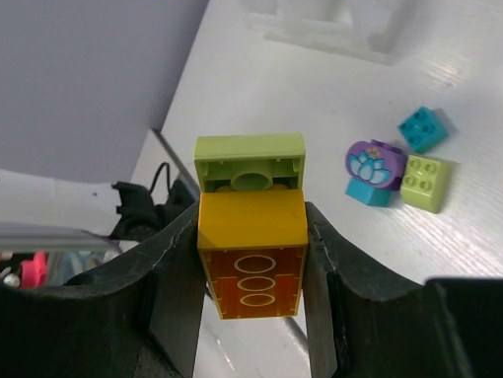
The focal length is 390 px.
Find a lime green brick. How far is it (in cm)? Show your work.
Location: (425, 182)
Edge pixels: (418, 207), (431, 159)
Size in the image = √((431 − 418)² + (207 − 159)²) = 50 px
Physical size ≈ 4.6 cm
Distance = focal length × physical size ÷ size in the image = 390 × 4.6 ÷ 50 = 35.9 cm
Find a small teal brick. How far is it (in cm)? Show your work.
Location: (371, 196)
Edge pixels: (347, 186), (389, 201)
Size in the image = √((389 − 347)² + (201 − 186)²) = 45 px
Physical size ≈ 4.4 cm
Distance = focal length × physical size ÷ size in the image = 390 × 4.4 ÷ 45 = 38.1 cm
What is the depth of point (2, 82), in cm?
68.4
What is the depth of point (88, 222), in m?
0.54
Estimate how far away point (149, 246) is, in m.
0.10
